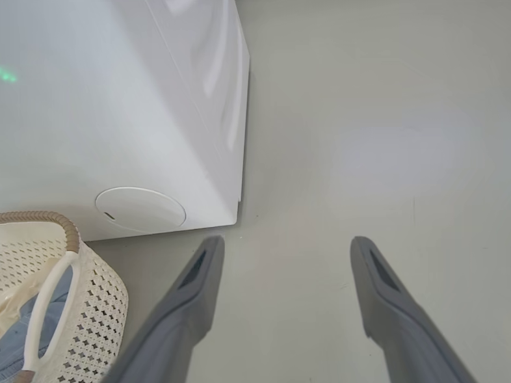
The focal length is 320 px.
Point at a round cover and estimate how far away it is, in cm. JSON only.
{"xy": [140, 209], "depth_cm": 37.2}
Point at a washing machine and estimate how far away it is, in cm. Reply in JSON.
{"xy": [89, 90], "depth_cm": 23.8}
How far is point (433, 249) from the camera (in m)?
0.35
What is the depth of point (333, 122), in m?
0.49
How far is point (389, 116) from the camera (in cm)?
47.6
